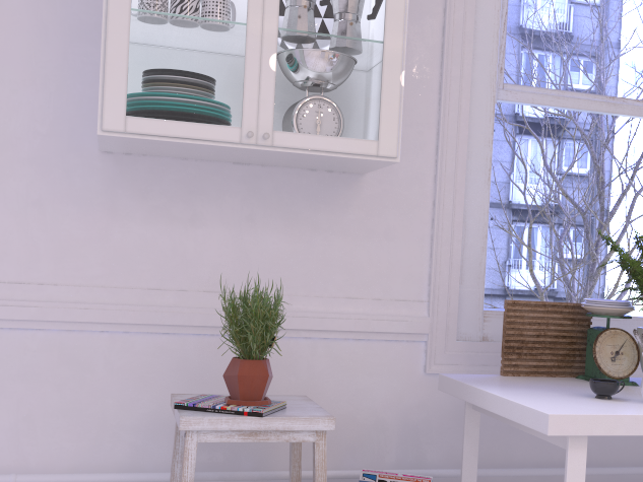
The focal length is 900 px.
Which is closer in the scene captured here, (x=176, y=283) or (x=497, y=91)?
(x=176, y=283)

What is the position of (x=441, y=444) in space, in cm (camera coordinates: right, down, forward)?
(41, 69, 300)

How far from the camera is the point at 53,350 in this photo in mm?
2743

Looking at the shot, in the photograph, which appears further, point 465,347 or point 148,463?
point 465,347

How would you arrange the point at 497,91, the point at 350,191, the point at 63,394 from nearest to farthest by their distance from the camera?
the point at 63,394, the point at 350,191, the point at 497,91

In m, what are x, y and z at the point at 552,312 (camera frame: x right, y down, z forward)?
(0.72, 0.22, 2.76)

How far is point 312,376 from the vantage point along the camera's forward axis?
2.91 m

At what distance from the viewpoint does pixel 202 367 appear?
2.84 m

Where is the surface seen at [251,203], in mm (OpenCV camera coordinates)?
(-219, -117, 2878)

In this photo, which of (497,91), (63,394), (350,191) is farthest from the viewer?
(497,91)

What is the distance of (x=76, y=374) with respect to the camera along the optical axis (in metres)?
2.75

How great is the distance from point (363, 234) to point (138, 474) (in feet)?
3.36

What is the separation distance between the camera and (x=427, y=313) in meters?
2.99

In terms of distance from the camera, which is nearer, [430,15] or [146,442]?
[146,442]

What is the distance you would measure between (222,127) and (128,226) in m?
0.53

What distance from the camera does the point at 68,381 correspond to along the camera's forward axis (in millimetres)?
2750

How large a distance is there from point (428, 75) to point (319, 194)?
21.4 inches

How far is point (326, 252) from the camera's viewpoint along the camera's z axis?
9.61ft

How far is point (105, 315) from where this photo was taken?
9.04 ft

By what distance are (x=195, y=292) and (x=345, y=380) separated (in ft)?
1.85

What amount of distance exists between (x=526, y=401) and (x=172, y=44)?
1.30m

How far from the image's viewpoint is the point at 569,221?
501 cm

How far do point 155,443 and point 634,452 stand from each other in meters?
1.69
